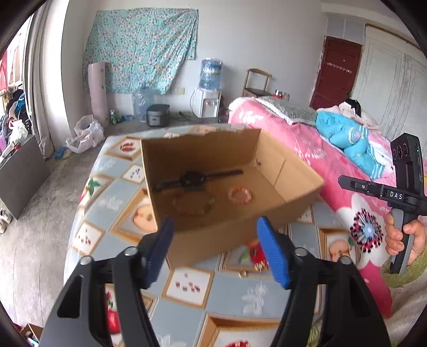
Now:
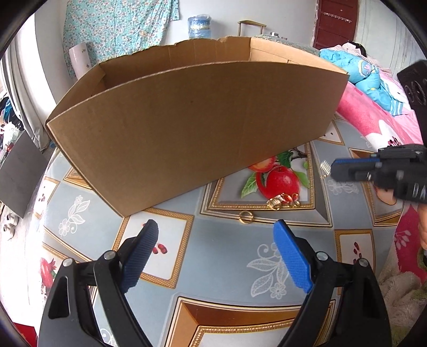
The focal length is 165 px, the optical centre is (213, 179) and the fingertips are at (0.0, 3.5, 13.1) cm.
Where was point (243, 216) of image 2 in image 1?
[241, 273]
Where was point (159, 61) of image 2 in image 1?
[191, 147]
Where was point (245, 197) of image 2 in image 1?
[243, 263]
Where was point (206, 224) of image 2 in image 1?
[221, 276]
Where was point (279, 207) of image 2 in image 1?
[261, 270]
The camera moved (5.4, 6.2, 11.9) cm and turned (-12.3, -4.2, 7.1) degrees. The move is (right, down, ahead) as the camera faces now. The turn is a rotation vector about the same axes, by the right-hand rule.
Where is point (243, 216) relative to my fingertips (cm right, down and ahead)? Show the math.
In image 1: (241, 273)
Lens distortion: too large to triangulate
Depth by eye ≈ 14.8 cm
Right of the camera = (x - centre x) * depth / focal length = (243 - 213) * 14.8 / 165 = 2.7 cm
Down from the camera = (y - centre y) * depth / focal length = (216 - 179) * 14.8 / 165 = 3.3 cm
Offset = (right, down, depth) - fingertips = (2.7, 3.3, 14.8) - (0.0, 3.5, 13.1) = (2.7, -0.2, 1.7) cm
Between the fingers? no
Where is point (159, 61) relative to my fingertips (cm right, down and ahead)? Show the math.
In image 1: (191, 147)
Lens distortion: too large to triangulate
Depth by eye ≈ 21.6 cm
Right of the camera ≈ -9.2 cm
Down from the camera ≈ -20.0 cm
Offset = (right, down, depth) - fingertips = (-9.2, -20.0, 21.6) - (0.0, 3.5, 13.1) = (-9.2, -23.5, 8.5) cm
Between the fingers? no
